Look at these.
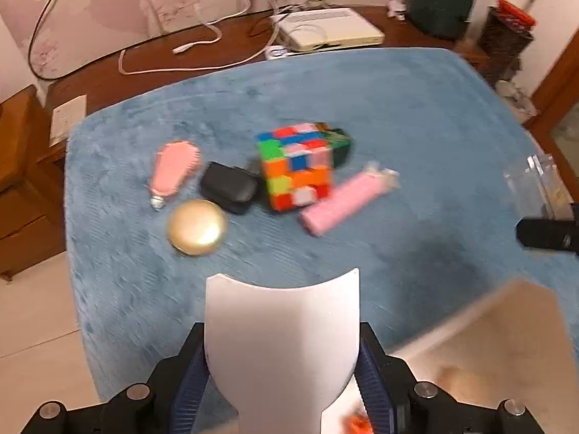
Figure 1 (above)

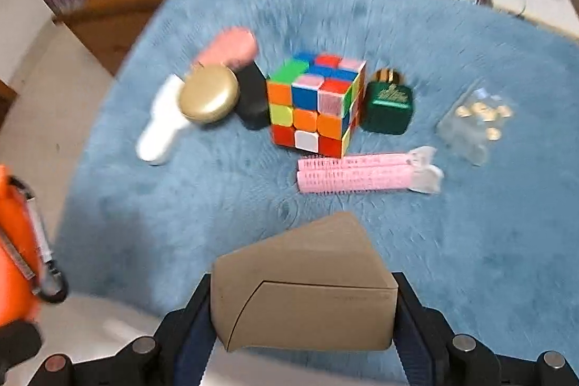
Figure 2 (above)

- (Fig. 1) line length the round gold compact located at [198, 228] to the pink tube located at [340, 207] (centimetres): 13.1
